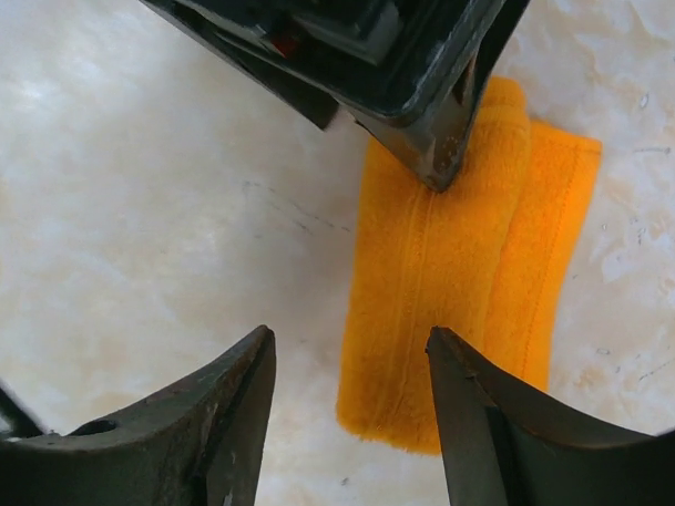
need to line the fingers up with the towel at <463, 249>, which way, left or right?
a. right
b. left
a
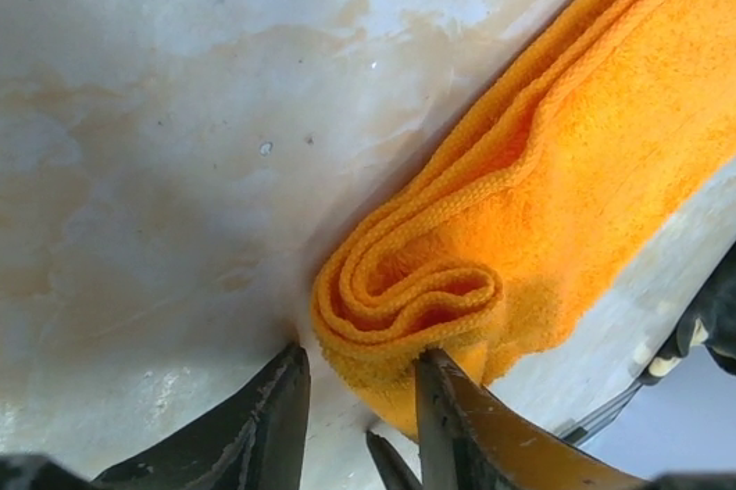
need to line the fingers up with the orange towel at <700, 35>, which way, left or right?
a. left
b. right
b
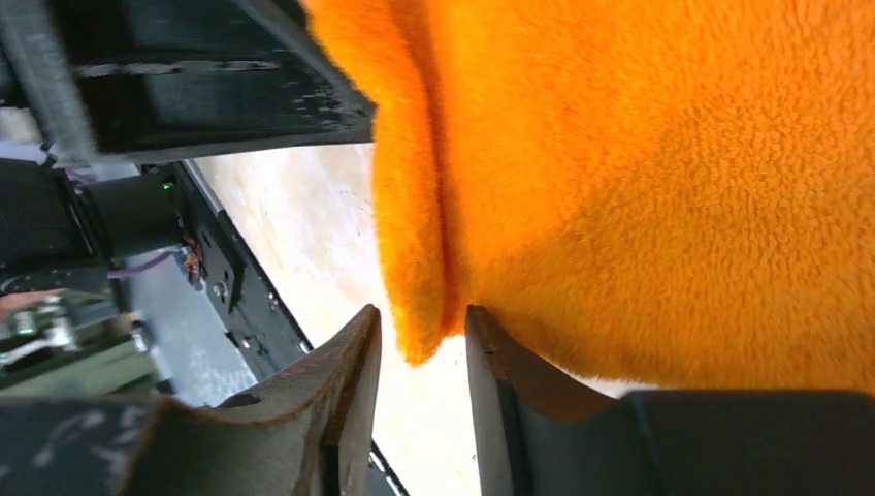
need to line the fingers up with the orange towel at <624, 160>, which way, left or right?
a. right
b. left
a
